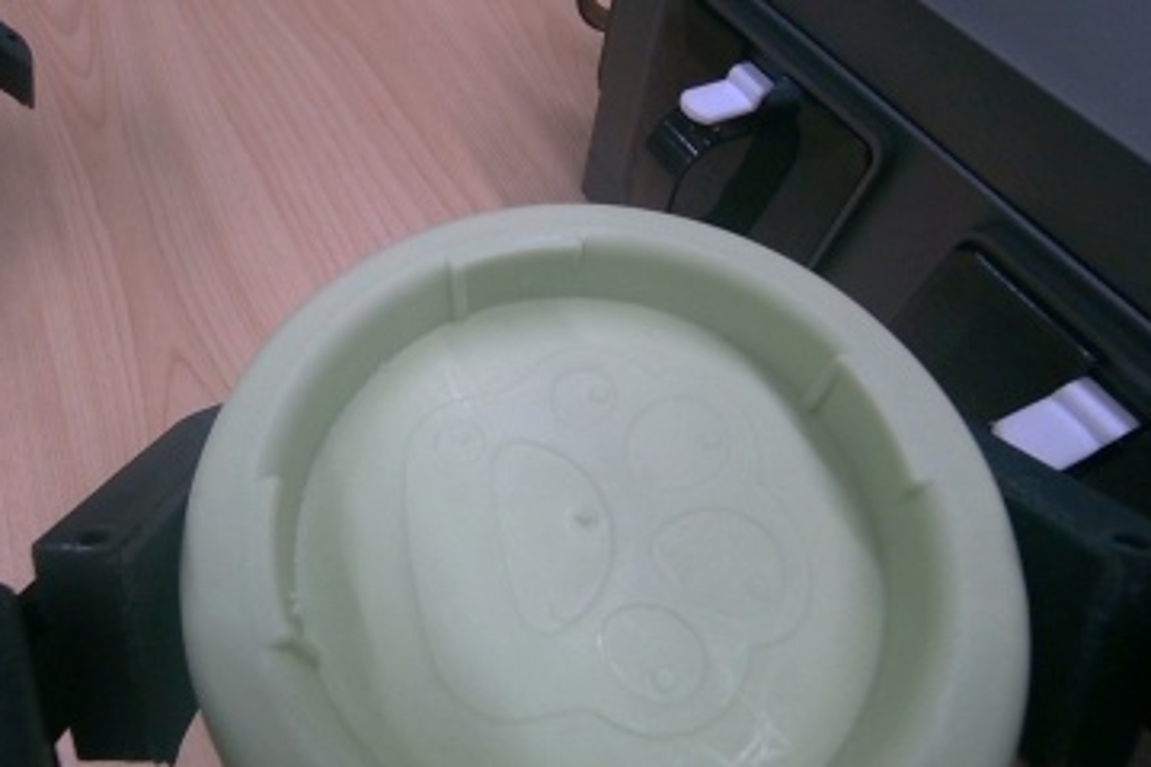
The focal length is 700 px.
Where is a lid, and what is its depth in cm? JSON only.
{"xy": [599, 532], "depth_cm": 7.0}
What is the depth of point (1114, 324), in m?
0.12
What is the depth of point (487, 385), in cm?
7.8
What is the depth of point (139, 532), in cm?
6.1
